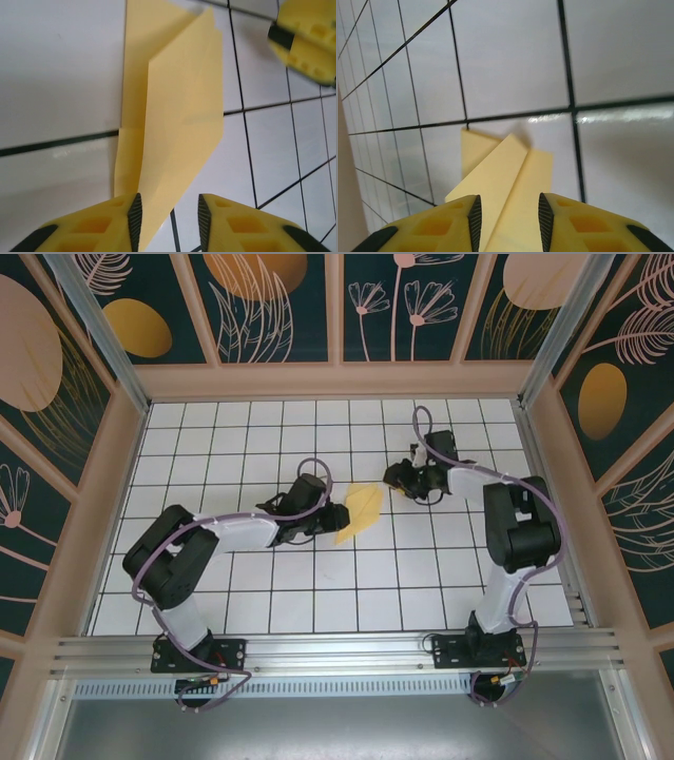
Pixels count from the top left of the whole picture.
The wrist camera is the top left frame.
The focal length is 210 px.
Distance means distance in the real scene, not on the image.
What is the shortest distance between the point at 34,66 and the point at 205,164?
134mm

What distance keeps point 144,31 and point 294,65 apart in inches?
5.21

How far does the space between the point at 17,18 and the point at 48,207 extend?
0.096 meters

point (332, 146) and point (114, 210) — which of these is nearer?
point (114, 210)

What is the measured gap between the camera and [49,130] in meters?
0.108

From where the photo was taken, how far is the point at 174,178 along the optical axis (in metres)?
0.151

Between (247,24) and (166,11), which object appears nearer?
(166,11)

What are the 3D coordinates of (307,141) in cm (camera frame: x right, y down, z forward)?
(19.3, 2.0, 28.2)

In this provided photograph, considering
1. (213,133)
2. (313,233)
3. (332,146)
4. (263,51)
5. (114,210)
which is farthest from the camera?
(332,146)

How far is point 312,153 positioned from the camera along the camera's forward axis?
291 mm

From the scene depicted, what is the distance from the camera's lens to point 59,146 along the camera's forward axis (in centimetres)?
11.0

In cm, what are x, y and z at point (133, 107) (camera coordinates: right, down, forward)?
(-2.2, -1.3, 13.5)

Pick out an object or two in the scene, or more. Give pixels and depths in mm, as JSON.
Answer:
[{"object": "folded yellow paper", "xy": [178, 121], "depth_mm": 156}]

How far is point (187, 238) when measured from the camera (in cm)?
15.6

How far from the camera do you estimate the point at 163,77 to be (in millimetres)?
150

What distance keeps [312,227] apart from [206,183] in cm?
21.4

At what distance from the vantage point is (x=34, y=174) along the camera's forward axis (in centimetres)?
10.3

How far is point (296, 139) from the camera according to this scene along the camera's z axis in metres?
0.263
